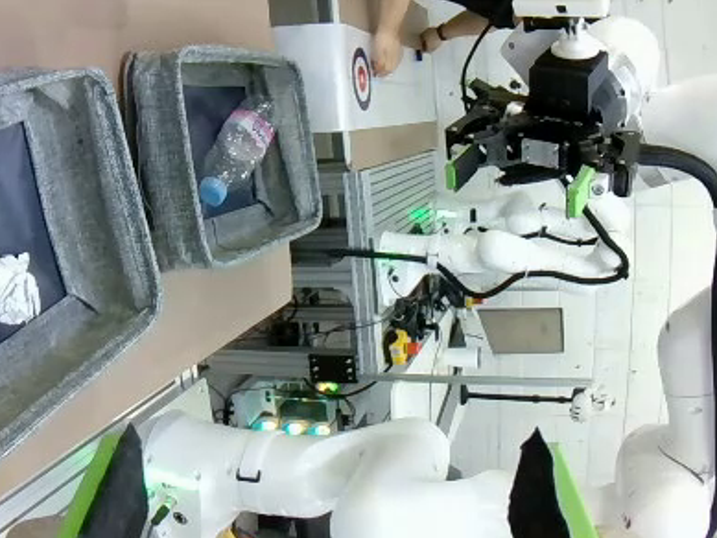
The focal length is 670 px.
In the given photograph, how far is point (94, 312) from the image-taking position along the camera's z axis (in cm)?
60.7

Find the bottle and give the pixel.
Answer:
(233, 146)

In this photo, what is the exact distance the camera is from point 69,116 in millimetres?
553

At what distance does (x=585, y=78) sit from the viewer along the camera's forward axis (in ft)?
1.557

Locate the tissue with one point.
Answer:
(4, 286)

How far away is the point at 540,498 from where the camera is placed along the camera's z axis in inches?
4.96

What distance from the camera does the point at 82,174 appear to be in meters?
0.575

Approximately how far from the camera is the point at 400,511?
662 millimetres
